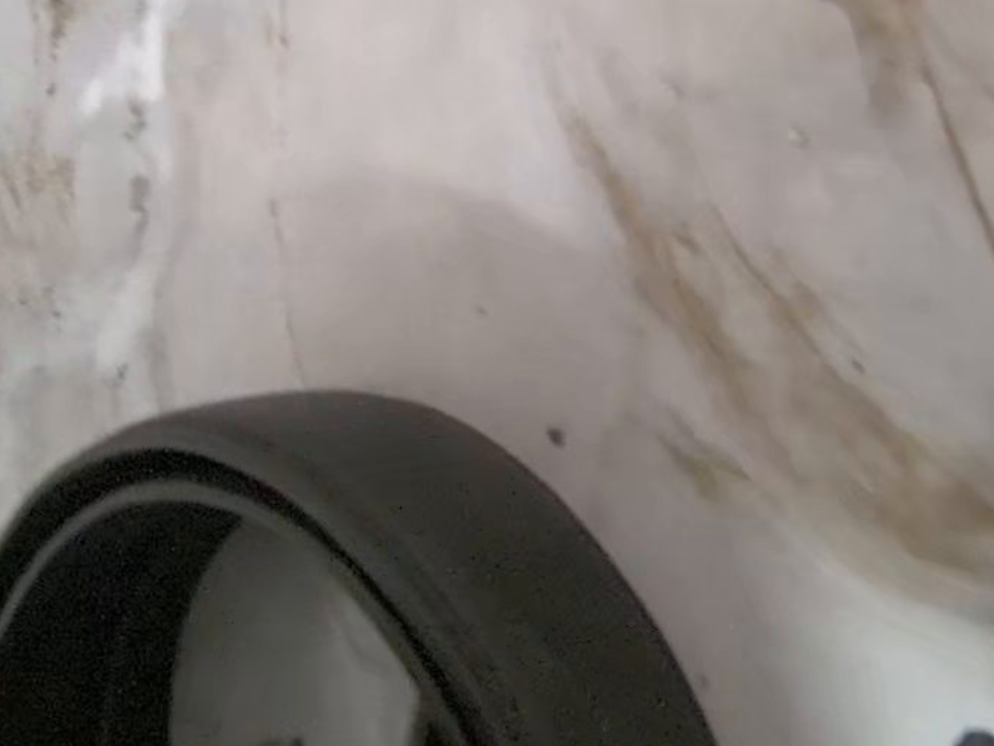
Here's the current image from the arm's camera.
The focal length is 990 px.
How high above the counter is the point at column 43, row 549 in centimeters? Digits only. 3.3
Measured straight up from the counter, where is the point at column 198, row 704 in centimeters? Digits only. 0.0
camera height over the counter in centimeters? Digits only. 11.4
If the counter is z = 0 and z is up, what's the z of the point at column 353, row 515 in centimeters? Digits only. 3.1
